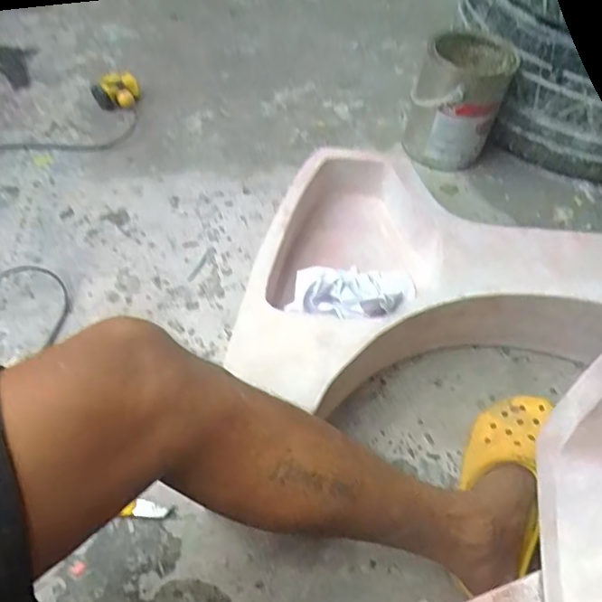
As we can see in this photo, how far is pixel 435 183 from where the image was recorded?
38.90 inches

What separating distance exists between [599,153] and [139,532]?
1010 mm

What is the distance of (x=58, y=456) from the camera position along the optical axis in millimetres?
333

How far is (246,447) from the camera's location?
0.399m

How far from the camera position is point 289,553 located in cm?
60.8

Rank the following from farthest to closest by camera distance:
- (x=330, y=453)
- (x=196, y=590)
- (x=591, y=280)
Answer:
(x=591, y=280) → (x=196, y=590) → (x=330, y=453)

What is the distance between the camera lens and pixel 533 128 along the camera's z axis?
101.4 cm

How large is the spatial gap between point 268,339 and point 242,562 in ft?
0.863

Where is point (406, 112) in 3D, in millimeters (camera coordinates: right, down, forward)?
(235, -420, 1142)

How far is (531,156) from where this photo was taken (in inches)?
41.55

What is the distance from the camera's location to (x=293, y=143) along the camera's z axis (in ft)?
3.438

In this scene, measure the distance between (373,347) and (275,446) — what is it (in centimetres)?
26.2

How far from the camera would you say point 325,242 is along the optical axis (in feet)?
2.882

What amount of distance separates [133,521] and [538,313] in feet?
1.983

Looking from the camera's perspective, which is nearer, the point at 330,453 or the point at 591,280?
the point at 330,453

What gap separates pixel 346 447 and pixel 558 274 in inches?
16.77

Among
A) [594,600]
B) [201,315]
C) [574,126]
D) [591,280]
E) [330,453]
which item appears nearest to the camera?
[594,600]

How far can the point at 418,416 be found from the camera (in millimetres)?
723

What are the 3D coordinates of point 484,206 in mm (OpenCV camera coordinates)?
(358, -184, 998)

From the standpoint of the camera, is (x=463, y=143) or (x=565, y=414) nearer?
(x=565, y=414)

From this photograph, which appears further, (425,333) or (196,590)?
(425,333)

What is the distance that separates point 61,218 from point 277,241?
1.392ft

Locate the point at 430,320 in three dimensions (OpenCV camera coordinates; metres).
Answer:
(0.176, 0.026, 0.694)
